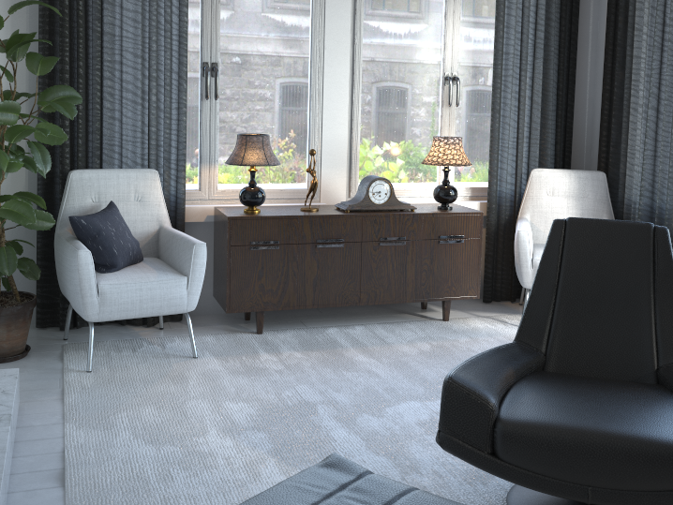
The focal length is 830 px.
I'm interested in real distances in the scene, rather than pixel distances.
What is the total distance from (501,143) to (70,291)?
8.47ft

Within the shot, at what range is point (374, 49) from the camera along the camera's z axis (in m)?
4.66

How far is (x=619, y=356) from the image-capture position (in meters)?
2.65

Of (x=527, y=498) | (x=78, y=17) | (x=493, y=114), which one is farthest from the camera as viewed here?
(x=493, y=114)

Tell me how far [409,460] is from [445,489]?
221mm

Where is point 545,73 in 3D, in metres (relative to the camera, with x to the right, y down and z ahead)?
(1.25, -1.07, 4.86)

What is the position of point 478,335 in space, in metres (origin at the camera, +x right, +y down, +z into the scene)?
(0.73, 0.43, 4.31)

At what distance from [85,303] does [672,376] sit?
2.33 metres

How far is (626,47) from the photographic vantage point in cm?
471

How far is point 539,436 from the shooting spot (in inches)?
86.9

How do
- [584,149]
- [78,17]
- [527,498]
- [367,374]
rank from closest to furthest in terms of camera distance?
1. [527,498]
2. [367,374]
3. [78,17]
4. [584,149]

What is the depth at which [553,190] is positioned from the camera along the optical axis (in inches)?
190

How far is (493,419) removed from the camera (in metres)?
2.26

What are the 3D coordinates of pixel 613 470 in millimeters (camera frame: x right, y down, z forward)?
(705, 553, 2155)

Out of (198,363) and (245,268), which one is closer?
(198,363)

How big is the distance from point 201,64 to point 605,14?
2509 millimetres

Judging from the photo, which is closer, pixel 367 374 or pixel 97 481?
pixel 97 481

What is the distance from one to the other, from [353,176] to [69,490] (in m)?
2.61

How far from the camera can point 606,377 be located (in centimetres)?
265

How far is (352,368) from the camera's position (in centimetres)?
375

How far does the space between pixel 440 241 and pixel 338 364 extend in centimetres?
101

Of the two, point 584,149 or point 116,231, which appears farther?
point 584,149

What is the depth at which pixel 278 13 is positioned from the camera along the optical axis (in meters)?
4.46
